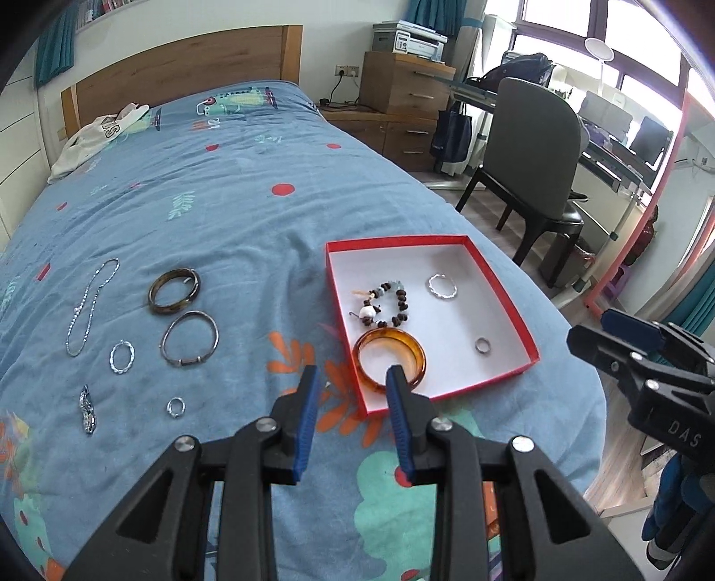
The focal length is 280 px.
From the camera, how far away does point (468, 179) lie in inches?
69.01

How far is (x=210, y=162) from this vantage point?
0.555m

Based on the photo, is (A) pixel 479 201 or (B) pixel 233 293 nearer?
(B) pixel 233 293

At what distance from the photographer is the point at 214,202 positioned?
43.4cm

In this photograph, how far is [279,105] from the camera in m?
0.985

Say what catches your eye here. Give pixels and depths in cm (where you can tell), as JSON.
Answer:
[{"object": "white garment", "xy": [96, 136]}, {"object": "amber bangle", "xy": [405, 347]}, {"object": "grey chair", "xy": [532, 152], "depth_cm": 69.6}, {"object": "red box", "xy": [505, 309], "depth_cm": 30.3}, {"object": "silver bangle", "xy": [189, 338]}, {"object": "beaded bracelet", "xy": [400, 304]}]

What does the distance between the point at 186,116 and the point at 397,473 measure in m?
1.418

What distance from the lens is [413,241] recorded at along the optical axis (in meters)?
0.353

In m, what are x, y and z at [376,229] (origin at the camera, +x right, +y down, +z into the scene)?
(0.034, -0.109, 0.409)

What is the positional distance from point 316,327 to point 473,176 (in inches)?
42.47

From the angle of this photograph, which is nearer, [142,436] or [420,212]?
[142,436]

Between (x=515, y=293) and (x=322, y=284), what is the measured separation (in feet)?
0.912

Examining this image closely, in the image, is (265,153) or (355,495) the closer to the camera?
(355,495)

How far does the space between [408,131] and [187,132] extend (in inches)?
52.75

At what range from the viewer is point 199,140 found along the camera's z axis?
674 mm

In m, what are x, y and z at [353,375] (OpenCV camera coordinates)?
(0.000, 0.067, 0.243)

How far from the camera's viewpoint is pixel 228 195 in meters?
0.452

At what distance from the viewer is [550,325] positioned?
1.066ft
